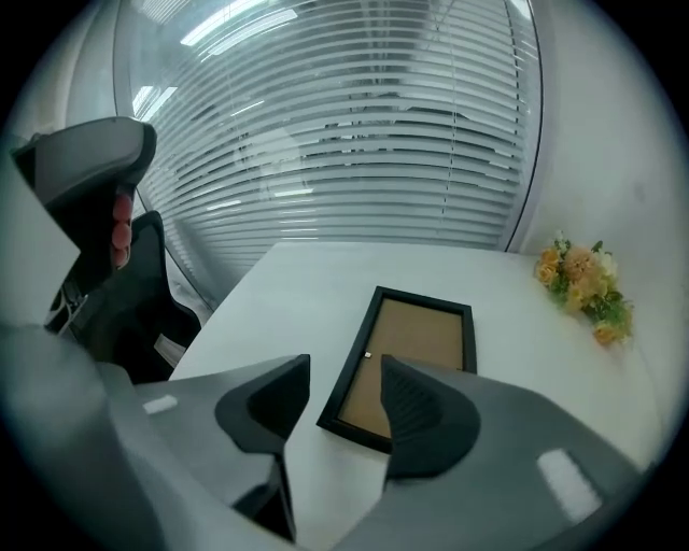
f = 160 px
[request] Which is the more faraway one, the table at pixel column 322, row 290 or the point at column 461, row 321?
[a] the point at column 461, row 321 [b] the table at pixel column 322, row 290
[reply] b
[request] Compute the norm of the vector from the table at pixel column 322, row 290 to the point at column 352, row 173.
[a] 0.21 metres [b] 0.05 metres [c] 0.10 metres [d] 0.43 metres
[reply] a
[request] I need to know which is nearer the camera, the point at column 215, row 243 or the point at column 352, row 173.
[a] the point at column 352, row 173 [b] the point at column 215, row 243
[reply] a
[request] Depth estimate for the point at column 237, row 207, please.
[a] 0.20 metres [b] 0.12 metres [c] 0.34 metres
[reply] c
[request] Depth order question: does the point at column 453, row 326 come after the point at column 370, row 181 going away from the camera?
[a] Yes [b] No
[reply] b
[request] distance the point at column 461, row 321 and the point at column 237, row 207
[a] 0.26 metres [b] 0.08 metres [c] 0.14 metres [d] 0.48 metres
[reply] d
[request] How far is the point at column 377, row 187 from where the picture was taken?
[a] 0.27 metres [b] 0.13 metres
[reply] a
